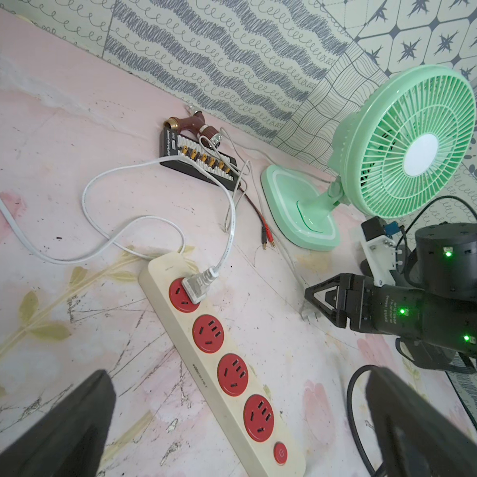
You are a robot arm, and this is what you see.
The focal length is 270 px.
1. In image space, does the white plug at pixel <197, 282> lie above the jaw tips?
Yes
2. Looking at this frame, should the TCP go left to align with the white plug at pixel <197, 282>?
Yes
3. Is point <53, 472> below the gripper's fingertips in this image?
Yes
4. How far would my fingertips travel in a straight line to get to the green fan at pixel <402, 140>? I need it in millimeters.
410
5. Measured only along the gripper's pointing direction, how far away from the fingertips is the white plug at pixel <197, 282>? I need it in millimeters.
160
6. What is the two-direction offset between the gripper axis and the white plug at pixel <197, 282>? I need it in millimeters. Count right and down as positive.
-45, 79
